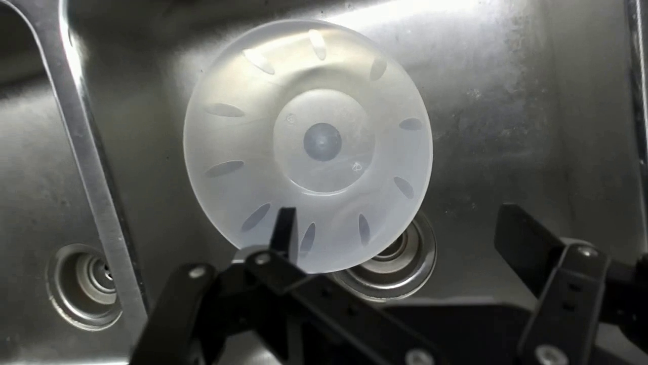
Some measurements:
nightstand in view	no
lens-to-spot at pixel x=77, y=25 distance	26.3 cm
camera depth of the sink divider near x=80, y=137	27.6 cm
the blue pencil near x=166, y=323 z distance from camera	not visible
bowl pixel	x=324, y=172
